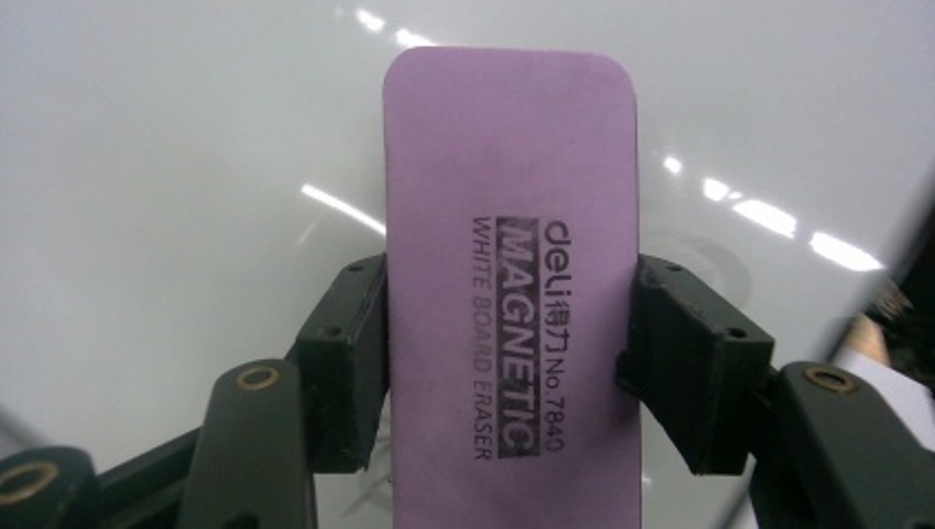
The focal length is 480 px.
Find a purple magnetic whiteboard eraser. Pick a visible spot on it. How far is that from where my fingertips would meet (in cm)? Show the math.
Where the fingertips would meet: at (504, 292), depth ≈ 11.2 cm
Purple magnetic whiteboard eraser: at (510, 122), depth ≈ 8.3 cm
Forward = object depth - fingertip depth = 8.3 - 11.2 = -2.9 cm
Right of the fingertips ≈ -0.1 cm
Down from the fingertips ≈ -3.1 cm
Distance = √(forward² + right² + down²) = √((-2.9)² + (-0.1)² + (-3.1)²) = 4.2 cm
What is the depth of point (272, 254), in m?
0.135
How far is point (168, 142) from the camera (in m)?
0.140
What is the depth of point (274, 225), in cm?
13.5
